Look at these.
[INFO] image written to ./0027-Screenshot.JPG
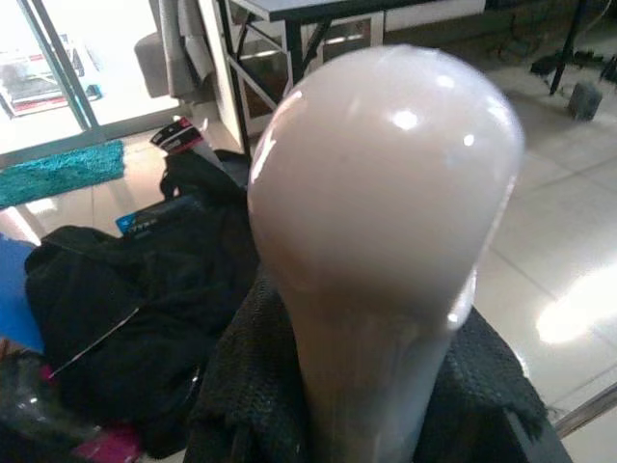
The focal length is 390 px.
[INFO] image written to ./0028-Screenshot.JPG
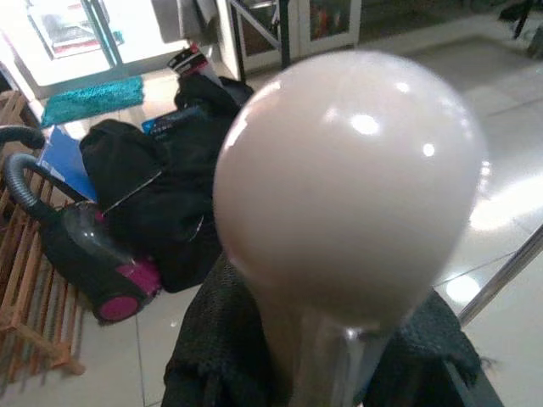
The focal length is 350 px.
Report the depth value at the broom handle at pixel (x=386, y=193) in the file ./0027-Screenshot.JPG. 53 mm.
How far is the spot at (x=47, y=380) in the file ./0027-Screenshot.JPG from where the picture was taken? 609 mm.
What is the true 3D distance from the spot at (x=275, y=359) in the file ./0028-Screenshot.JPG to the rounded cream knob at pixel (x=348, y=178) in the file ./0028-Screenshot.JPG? 35 mm.
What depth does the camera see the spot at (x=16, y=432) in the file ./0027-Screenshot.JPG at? 570 mm.
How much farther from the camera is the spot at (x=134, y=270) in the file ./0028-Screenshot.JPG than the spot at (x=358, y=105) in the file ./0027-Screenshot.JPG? 751 mm.
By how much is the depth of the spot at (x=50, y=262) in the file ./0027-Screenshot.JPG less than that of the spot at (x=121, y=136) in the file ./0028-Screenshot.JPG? 168 mm.
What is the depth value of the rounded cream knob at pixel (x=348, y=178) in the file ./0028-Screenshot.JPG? 51 mm.
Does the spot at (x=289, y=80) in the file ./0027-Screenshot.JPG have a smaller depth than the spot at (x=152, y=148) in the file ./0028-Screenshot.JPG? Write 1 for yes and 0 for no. 1
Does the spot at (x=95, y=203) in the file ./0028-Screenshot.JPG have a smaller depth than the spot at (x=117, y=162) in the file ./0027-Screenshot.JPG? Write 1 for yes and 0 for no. 1
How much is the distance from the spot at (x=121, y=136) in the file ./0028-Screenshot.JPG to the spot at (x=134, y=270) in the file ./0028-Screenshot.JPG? 327 mm.
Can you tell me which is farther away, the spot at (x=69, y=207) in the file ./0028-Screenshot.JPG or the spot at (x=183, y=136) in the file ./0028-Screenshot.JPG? The spot at (x=183, y=136) in the file ./0028-Screenshot.JPG.
